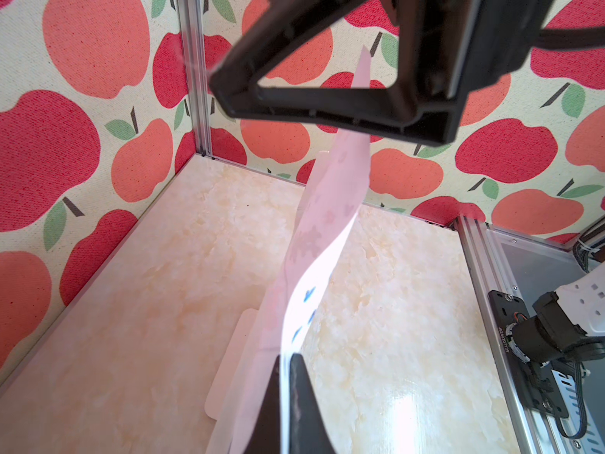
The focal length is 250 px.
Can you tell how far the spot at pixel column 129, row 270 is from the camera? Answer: About 42.6 cm.
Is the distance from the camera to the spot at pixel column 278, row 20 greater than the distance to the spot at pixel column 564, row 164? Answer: No.
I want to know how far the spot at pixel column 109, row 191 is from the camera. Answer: About 42.7 cm.
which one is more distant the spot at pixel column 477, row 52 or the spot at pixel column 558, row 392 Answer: The spot at pixel column 558, row 392.
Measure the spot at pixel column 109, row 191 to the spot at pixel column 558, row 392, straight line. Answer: About 82.5 cm.
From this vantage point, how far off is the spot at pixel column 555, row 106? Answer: About 50.6 cm.
